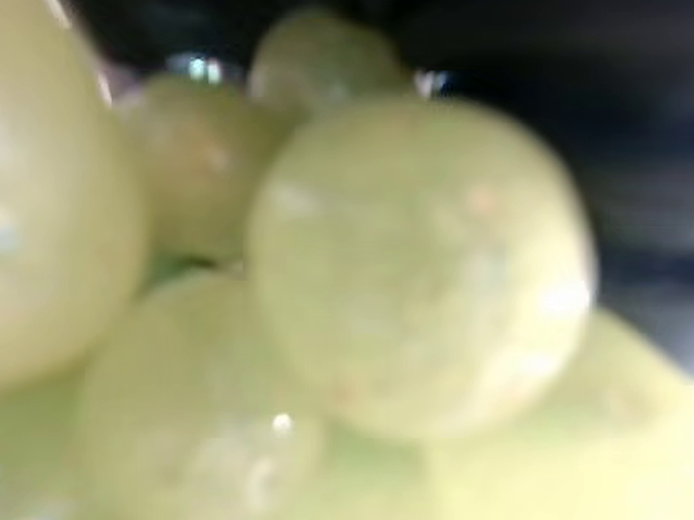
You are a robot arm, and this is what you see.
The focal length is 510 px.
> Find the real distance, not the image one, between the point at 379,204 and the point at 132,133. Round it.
3 cm.
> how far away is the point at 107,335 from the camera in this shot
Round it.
6 cm.
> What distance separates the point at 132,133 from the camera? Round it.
7 cm.
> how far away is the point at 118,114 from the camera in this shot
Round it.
7 cm.
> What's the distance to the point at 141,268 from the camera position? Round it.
6 cm.
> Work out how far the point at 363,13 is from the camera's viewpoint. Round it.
7 cm.
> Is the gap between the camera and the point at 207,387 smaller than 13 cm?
Yes.
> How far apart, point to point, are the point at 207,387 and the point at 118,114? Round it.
4 cm.
